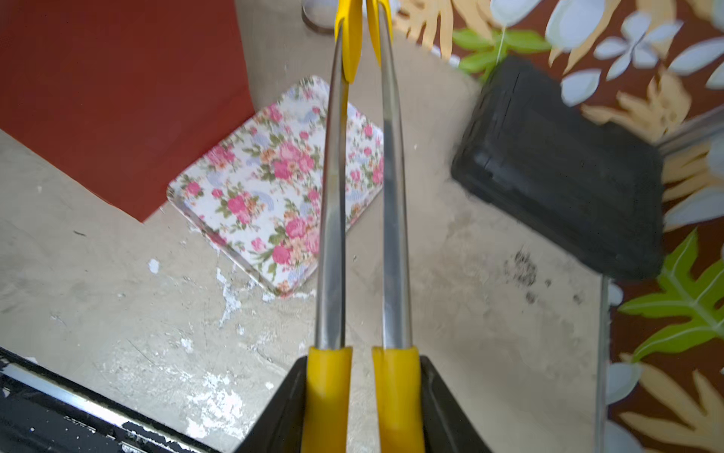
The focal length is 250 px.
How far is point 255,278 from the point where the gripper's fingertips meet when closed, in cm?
26.2

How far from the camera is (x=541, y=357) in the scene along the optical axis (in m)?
0.393

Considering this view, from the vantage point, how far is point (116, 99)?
212 millimetres

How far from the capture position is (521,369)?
38.1 centimetres

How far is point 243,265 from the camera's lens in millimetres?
333

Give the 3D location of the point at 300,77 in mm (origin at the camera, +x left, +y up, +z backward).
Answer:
(106, 244, -448)

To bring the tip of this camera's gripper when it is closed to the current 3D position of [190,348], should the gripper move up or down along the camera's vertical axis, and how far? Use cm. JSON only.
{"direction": "down", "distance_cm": 8.4}

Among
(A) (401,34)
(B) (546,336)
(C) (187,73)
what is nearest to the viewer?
(C) (187,73)

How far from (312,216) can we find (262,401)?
0.224 m

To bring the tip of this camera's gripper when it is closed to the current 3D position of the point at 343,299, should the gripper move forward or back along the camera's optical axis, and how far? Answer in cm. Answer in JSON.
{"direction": "back", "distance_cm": 1.7}

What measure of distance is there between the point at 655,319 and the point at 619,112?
0.380 metres

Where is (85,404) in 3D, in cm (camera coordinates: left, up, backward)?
(28.7, -17.4, -26.5)

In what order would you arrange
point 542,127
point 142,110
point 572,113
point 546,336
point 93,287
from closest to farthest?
point 142,110
point 93,287
point 546,336
point 542,127
point 572,113

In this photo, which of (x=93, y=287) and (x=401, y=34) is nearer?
(x=93, y=287)

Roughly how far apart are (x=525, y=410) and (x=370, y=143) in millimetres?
442

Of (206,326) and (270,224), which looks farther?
(270,224)

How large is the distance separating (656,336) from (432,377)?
60.0cm

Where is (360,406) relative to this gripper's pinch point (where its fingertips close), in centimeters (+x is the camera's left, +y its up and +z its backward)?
(0.1, -16.1, -22.4)

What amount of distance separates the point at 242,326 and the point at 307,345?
8.4 centimetres

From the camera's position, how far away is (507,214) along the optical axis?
0.450 metres

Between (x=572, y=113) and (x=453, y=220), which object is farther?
(x=572, y=113)

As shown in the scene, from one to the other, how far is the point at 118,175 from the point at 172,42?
13.2 centimetres

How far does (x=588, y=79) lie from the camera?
501mm

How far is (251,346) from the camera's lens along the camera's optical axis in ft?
1.024

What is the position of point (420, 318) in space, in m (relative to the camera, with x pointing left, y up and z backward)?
(-0.087, -0.125, -0.369)

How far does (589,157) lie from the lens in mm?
443

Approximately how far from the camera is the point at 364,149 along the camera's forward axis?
1.406 feet
